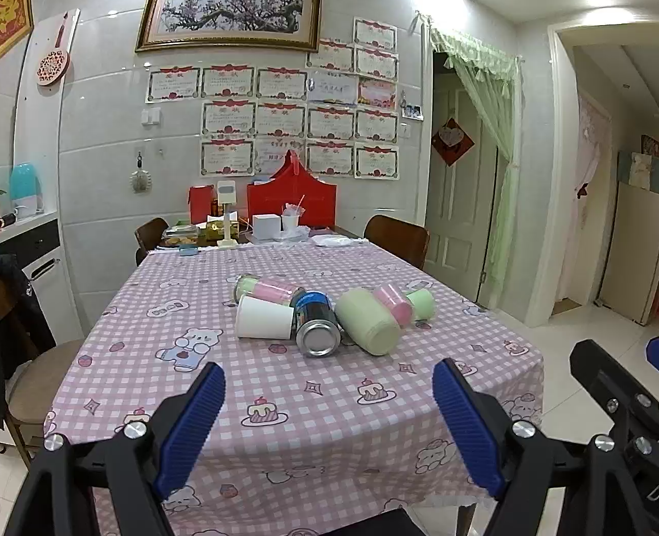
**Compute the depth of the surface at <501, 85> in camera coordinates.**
1.81 metres

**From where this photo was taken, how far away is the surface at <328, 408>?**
0.35 metres

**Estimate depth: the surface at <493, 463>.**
0.06 metres

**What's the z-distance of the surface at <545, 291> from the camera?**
2.05 metres

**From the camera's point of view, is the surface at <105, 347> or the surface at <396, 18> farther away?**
The surface at <396, 18>

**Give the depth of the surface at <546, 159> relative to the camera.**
1.83 metres

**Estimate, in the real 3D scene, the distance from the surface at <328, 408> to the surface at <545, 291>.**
2.40 metres

